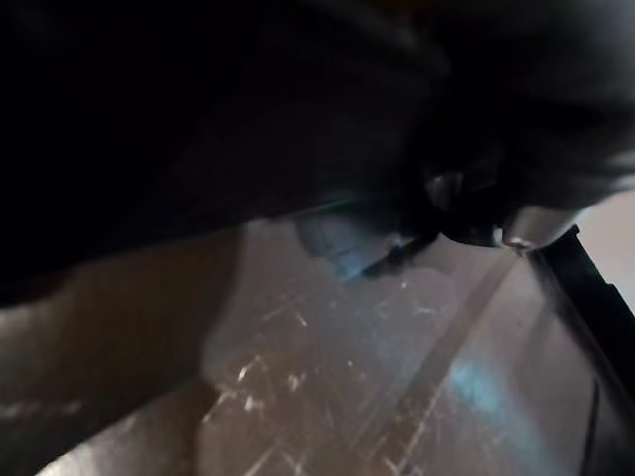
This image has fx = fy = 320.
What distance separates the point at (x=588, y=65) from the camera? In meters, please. The point at (x=588, y=65) sits about 0.043 m away.
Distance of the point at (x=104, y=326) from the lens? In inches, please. Roughly 1.9 in from the viewpoint.
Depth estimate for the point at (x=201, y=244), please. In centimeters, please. Approximately 6.3 cm.
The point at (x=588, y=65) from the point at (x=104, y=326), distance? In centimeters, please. Roughly 7.9 cm.
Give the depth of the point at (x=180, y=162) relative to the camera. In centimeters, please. It's roughly 6.2 cm from the lens.
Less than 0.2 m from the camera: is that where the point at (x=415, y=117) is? yes
